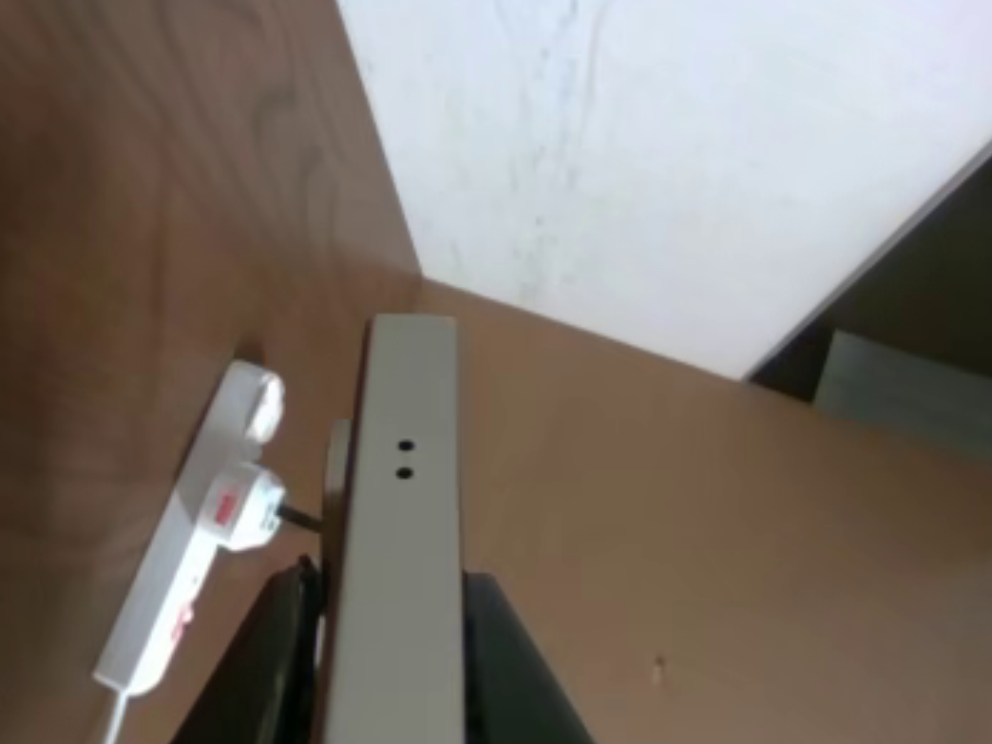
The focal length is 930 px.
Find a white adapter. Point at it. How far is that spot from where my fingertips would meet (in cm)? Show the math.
Where the fingertips would meet: at (397, 623), depth ≈ 9.5 cm
White adapter: at (218, 517), depth ≈ 54.4 cm
Forward = object depth - fingertip depth = 54.4 - 9.5 = 44.9 cm
Right of the fingertips ≈ -11.0 cm
Down from the fingertips ≈ 9.7 cm
Straight-line distance = √(forward² + right² + down²) = √(44.9² + (-11.0)² + 9.7²) = 47.2 cm
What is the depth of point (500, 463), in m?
0.971
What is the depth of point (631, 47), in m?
0.491
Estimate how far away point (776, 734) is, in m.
0.846
